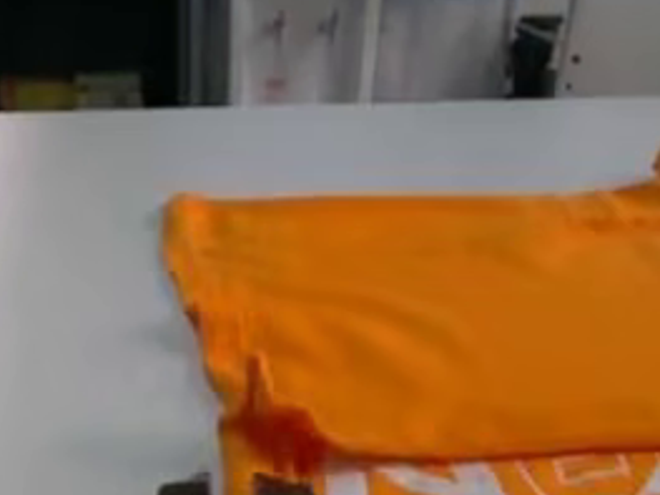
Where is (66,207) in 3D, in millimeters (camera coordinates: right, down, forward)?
(-162, -25, 489)

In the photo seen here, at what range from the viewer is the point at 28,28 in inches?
70.26

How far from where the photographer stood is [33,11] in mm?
1773

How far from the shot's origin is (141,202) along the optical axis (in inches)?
19.91

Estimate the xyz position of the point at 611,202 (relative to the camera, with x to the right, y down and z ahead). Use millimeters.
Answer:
(169, -26, 539)

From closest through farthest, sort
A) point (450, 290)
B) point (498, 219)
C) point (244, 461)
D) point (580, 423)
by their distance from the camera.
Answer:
1. point (244, 461)
2. point (580, 423)
3. point (450, 290)
4. point (498, 219)

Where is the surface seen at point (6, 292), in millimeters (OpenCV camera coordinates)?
(-160, 22, 388)

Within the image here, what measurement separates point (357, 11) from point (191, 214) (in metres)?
1.271

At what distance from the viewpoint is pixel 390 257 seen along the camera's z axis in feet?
1.484

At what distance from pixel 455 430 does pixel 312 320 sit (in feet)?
0.297

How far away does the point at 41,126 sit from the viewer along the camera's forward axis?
625 mm

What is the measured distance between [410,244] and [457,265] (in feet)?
0.102

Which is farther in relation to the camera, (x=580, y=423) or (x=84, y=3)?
(x=84, y=3)

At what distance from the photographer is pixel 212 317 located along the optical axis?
369mm

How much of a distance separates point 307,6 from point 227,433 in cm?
141.7

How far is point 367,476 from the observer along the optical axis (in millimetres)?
290

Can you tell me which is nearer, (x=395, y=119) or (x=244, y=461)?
(x=244, y=461)

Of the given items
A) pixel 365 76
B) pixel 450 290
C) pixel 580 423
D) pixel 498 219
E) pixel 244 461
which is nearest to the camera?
pixel 244 461

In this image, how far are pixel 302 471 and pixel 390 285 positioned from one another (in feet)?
0.491

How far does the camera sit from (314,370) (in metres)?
0.343

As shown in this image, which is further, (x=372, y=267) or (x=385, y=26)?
(x=385, y=26)

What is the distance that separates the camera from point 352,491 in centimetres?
28.1

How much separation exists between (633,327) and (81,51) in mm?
1666
